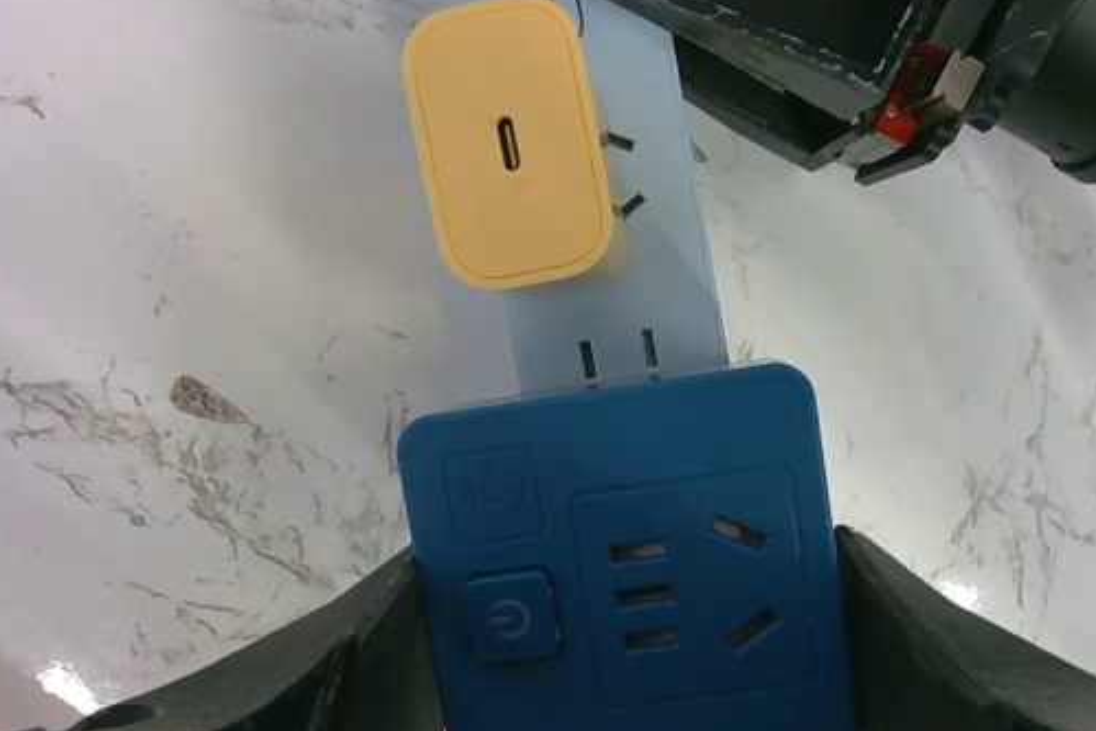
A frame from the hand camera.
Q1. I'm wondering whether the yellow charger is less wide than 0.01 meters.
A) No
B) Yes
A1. A)

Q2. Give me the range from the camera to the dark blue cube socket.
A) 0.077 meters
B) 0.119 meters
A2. B)

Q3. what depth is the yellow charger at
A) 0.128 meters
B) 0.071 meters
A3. A)

